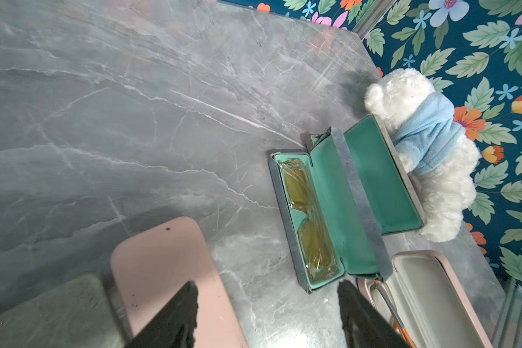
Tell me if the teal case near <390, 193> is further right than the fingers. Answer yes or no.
yes
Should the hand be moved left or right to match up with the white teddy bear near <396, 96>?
right
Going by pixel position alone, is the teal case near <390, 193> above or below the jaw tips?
above
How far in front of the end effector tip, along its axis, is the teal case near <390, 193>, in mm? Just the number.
178
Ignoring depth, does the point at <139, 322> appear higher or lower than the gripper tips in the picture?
lower
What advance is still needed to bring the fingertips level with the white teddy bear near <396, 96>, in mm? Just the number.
315
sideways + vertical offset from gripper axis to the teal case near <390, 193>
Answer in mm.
165 to the right and 59 down
